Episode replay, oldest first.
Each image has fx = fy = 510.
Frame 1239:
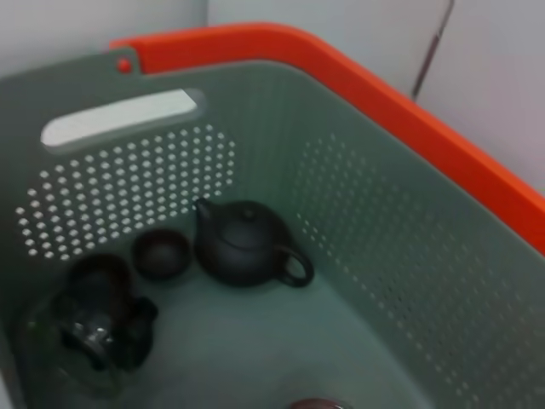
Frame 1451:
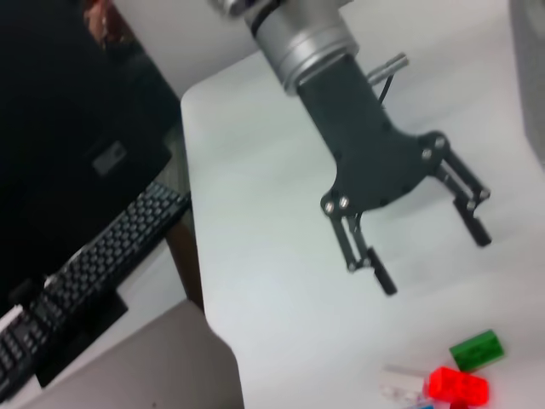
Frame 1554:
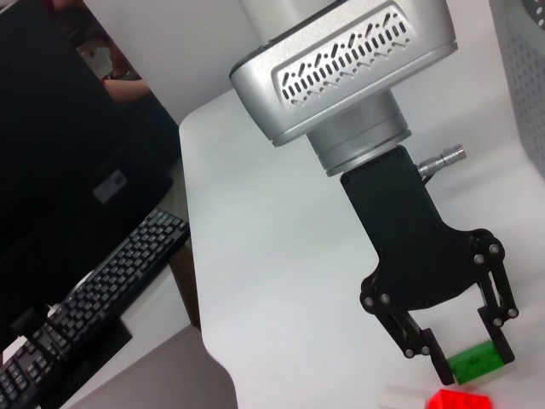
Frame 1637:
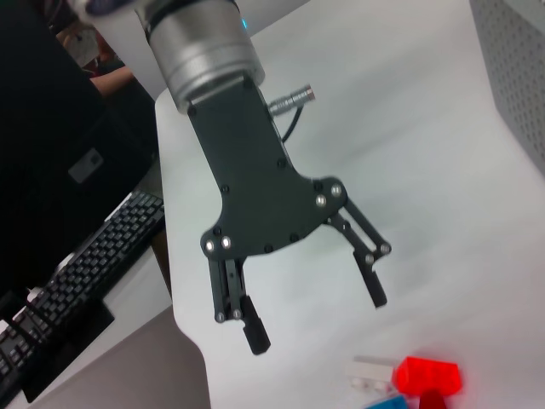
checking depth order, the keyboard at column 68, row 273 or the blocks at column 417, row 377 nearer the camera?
the blocks
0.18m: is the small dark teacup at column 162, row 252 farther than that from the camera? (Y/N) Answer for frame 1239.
Y
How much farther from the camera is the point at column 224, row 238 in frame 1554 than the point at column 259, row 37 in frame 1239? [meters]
0.183m
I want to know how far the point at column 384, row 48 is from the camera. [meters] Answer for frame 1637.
0.546m
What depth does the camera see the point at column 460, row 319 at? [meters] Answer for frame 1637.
0.334m
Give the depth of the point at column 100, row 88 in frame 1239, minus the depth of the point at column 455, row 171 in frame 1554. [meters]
-0.138m
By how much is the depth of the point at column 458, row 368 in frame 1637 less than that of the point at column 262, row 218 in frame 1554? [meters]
0.212m
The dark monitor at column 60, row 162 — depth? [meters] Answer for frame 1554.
0.695m
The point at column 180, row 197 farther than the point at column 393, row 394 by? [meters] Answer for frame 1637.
0.230m
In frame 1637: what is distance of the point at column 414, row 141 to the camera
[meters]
0.445m
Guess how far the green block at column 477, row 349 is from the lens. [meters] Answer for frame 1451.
0.347m
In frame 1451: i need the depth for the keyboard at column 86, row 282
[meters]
0.858m
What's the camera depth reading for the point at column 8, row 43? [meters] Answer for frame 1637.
0.616m
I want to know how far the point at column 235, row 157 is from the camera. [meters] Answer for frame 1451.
0.599m
